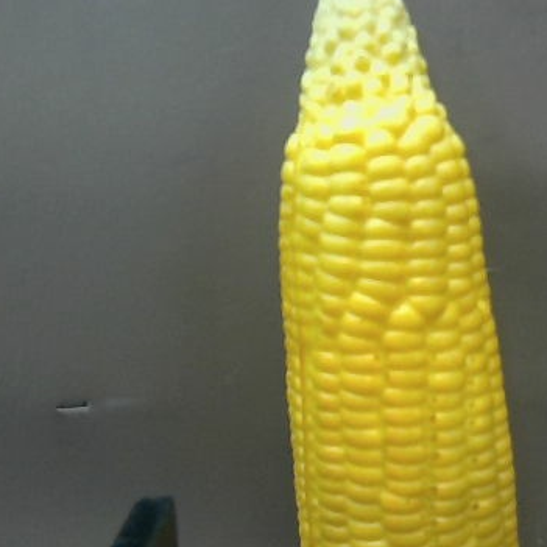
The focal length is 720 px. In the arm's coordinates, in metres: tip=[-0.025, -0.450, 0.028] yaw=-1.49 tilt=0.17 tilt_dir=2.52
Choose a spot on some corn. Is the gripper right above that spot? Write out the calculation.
Corn: pixel (398, 412)
Where the gripper would land: (390, 510)
Offset right in the image ~ 0.002 m
Offset up in the image ~ 0.031 m
Image right, in the arm's axes = (cos(yaw), sin(yaw)) = (cos(-1.49), sin(-1.49)) = (0.081, -0.997)
Image up, in the arm's axes = (-sin(yaw), cos(yaw)) = (0.997, 0.081)
Move = offset right * image right + offset up * image up = 0.002 * (0.081, -0.997) + 0.031 * (0.997, 0.081) = (0.031, 0.001) m
Target = tip + move = (-0.025, -0.450) + (0.031, 0.001) = (0.006, -0.449) m
Length of the move = sqrt(0.031**2 + 0.001**2) = 0.031 m
Lined up (within 0.02 m)? 0.031 >= 0.02, so no
